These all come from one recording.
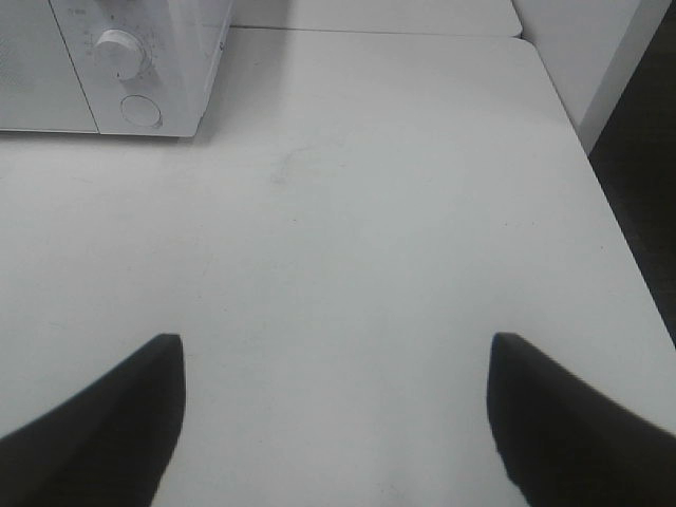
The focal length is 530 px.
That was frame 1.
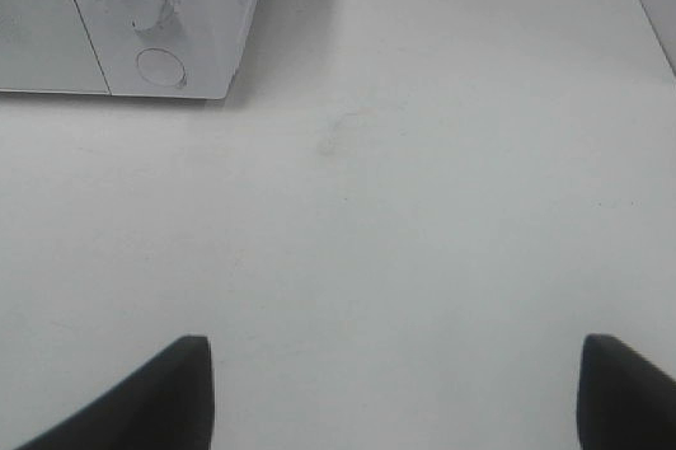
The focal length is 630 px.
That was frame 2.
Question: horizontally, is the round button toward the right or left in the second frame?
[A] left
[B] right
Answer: [A]

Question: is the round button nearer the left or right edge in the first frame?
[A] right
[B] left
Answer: [B]

